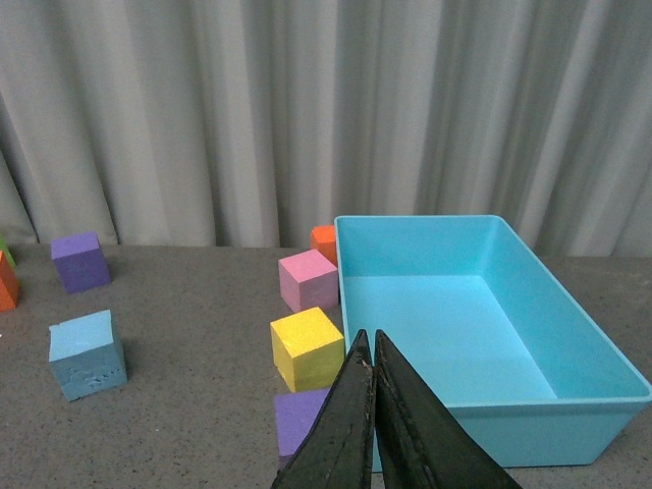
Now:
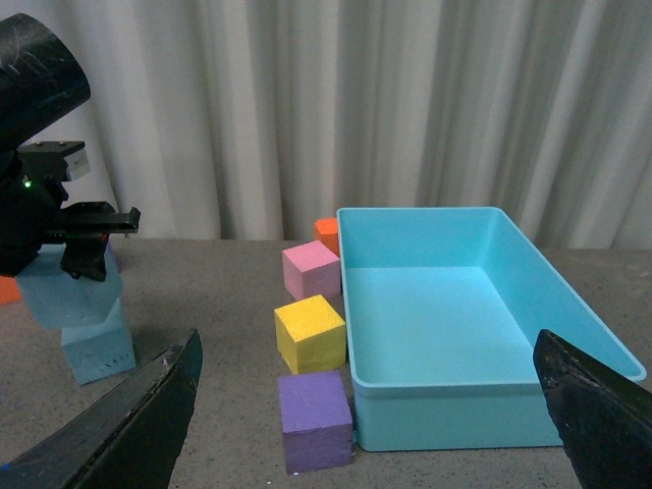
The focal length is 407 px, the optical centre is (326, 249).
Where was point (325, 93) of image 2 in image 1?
[322, 98]
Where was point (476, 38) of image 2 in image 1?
[476, 43]
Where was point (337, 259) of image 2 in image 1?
[335, 268]
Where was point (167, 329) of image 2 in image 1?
[160, 341]
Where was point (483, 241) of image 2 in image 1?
[483, 250]
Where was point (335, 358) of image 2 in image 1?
[333, 372]
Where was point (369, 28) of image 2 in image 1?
[367, 32]
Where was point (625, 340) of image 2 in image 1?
[627, 352]
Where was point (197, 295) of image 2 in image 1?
[191, 306]
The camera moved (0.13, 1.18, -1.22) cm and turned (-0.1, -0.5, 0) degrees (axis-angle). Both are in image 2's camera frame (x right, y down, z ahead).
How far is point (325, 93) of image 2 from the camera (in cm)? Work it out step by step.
Match in image 1: (322, 98)
Lens distortion: small
Corrected for the turn = (322, 98) rotated by (0.1, 0.5, 0) degrees = (326, 97)
Parallax in y = 97 − 93 = 4 px, too small to triangulate
Estimated depth ≈ 62.1 cm
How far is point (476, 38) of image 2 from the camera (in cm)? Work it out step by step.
Match in image 1: (476, 43)
Lens distortion: small
Corrected for the turn = (476, 43) rotated by (0.1, 0.5, 0) degrees = (480, 41)
Parallax in x = 480 − 476 = 4 px, too small to triangulate
Estimated depth ≈ 60.1 cm
